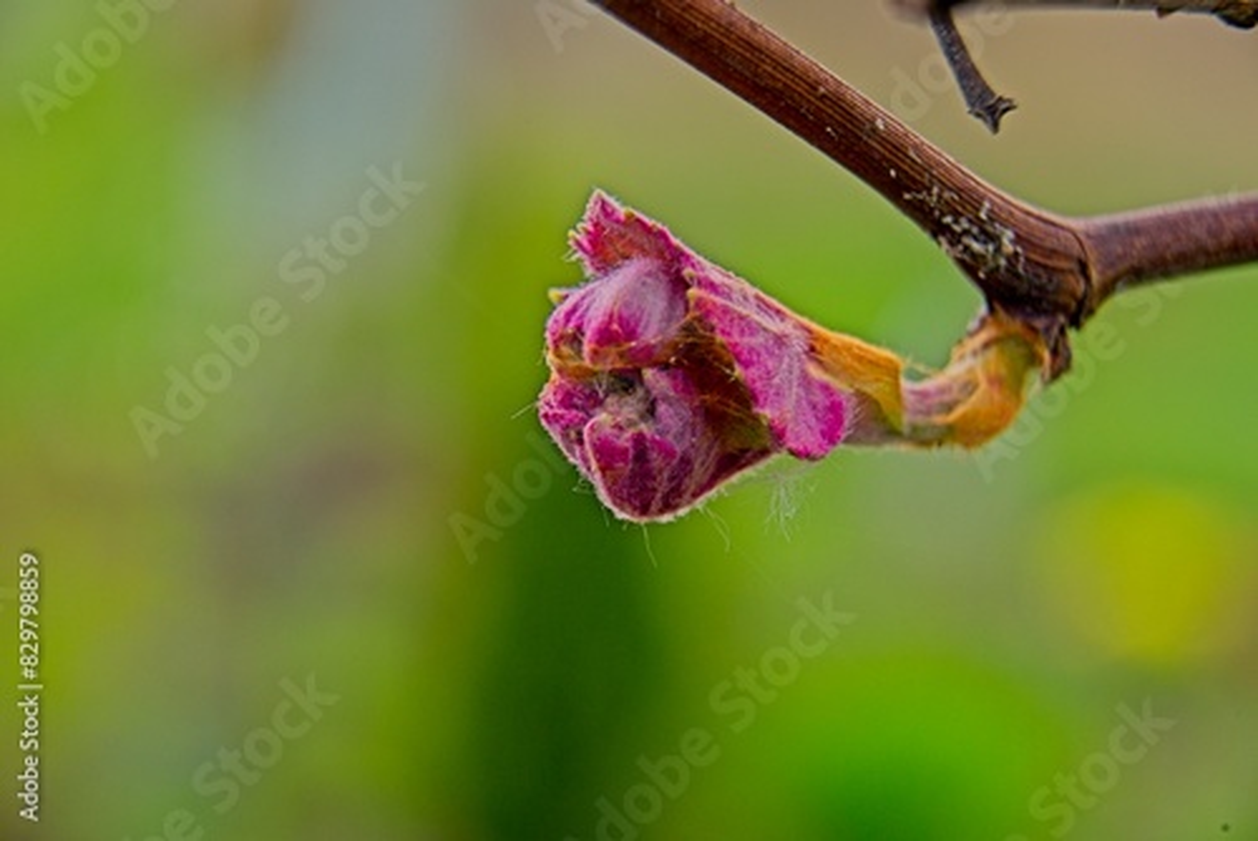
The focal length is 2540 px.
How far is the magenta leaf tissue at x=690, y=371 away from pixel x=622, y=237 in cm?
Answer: Around 0.9 centimetres
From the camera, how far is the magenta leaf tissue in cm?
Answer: Around 15.6 centimetres
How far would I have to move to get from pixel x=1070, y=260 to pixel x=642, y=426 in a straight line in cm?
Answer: Around 3.1 centimetres
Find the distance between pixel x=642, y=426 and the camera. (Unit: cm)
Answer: Around 15.4 centimetres
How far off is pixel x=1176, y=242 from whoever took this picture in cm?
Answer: Around 16.3 centimetres
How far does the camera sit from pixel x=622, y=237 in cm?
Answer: Around 15.6 centimetres
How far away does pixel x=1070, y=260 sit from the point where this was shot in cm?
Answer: Around 16.2 centimetres
